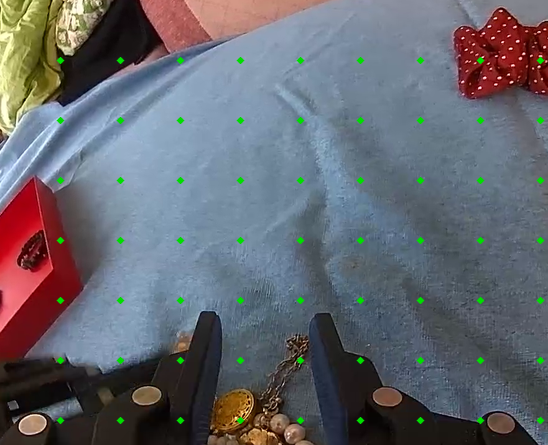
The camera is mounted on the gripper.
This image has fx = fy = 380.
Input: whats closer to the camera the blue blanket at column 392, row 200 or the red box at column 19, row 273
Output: the blue blanket
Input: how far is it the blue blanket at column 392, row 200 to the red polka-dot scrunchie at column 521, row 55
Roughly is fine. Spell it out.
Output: twelve centimetres
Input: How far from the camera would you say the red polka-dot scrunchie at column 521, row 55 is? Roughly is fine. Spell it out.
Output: eighteen centimetres
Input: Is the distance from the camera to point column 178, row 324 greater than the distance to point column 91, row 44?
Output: no
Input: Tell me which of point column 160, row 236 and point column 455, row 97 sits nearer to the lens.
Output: point column 455, row 97
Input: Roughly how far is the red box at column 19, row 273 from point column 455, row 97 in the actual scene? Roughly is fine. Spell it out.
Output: forty-six centimetres
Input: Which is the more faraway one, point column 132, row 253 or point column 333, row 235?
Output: point column 132, row 253
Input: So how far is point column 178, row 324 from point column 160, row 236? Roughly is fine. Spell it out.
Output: eight centimetres
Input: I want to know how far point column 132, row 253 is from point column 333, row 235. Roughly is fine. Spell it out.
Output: seventeen centimetres
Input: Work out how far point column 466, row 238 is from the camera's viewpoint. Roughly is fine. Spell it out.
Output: seventeen centimetres
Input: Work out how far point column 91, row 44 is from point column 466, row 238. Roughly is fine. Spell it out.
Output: sixty-seven centimetres
